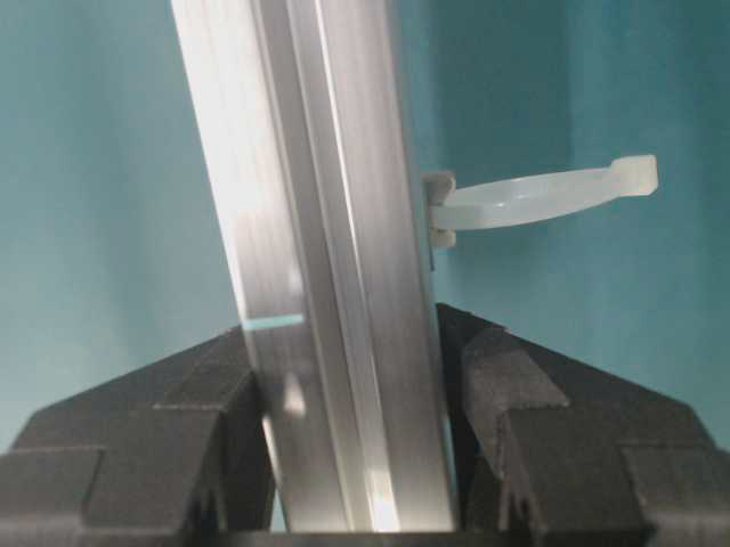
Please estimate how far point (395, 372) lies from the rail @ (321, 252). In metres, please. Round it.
They're about 0.02 metres apart.
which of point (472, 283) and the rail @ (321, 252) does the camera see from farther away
Point (472, 283) is the more distant one.
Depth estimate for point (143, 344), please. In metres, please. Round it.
Estimated at 0.30 metres.
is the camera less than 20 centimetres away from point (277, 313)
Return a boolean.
true
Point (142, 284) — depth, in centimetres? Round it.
The camera is 29 centimetres from point (142, 284).
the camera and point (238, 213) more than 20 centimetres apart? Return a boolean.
false
